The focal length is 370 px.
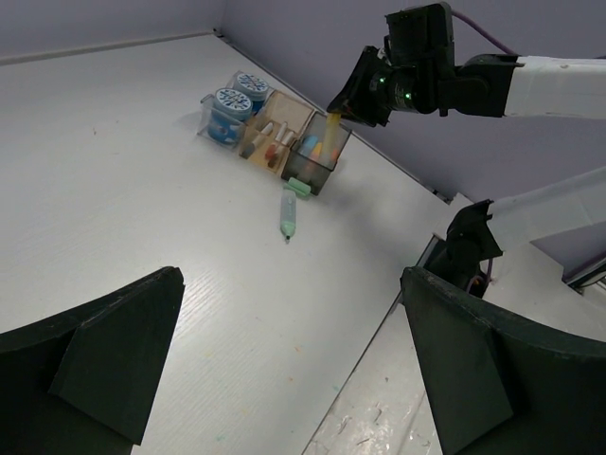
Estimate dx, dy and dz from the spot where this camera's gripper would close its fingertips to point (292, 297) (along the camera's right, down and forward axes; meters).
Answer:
(-0.012, 0.069, 0.345)

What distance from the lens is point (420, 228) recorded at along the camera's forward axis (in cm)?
70.0

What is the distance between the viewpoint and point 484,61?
408 millimetres

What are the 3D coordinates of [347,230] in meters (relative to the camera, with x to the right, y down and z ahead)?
(0.069, -0.003, 0.619)

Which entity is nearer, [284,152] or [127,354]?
[127,354]

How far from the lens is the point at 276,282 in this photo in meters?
0.501

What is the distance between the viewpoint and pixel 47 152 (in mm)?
498

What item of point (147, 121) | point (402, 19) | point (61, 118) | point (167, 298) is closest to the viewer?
point (167, 298)

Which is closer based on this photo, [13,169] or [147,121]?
[13,169]

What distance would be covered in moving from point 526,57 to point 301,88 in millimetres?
596

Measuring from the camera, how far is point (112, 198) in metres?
0.489

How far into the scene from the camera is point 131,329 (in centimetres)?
10.7

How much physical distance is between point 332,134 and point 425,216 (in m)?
0.253

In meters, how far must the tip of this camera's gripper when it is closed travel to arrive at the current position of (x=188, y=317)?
0.314

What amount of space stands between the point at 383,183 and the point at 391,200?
4.7cm

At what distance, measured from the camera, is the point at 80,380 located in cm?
8.4

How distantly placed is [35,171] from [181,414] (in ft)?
1.183

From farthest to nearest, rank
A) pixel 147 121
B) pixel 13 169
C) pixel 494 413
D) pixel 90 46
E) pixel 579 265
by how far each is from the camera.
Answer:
pixel 579 265
pixel 90 46
pixel 147 121
pixel 13 169
pixel 494 413

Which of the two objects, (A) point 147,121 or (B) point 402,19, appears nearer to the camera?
(B) point 402,19

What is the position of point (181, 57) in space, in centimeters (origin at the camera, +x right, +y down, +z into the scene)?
(-26.4, -37.2, 78.1)

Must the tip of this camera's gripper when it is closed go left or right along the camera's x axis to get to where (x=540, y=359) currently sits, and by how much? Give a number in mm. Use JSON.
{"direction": "right", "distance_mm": 46}

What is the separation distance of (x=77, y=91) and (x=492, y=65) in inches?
23.97

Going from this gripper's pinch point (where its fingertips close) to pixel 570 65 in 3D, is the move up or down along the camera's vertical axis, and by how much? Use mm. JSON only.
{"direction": "up", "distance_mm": 184}

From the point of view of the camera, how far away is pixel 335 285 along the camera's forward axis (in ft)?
1.758

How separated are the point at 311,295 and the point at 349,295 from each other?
6.0cm

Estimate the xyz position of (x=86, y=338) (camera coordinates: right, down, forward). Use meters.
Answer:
(-0.052, 0.025, 0.086)

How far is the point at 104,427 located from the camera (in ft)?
0.308
